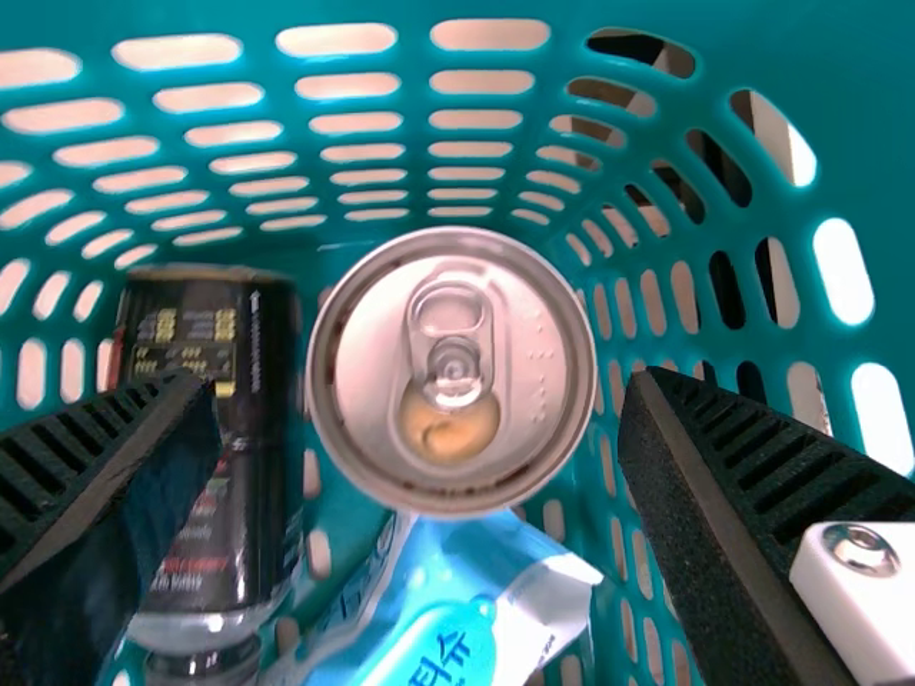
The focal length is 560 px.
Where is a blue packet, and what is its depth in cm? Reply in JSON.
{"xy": [429, 608], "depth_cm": 20.0}
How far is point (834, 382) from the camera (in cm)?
12.1
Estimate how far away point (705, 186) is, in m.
0.147
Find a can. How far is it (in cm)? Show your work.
Position in the image: (538, 366)
Opposite edges: (422, 515), (479, 229)
Span in pixels = sqrt((479 - 422)^2 + (515 - 229)^2) = 292 px
True span: about 5.6 cm
Depth = focal length * true span / span in pixels = 560 * 5.6 / 292 = 10.7 cm
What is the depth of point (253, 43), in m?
0.119
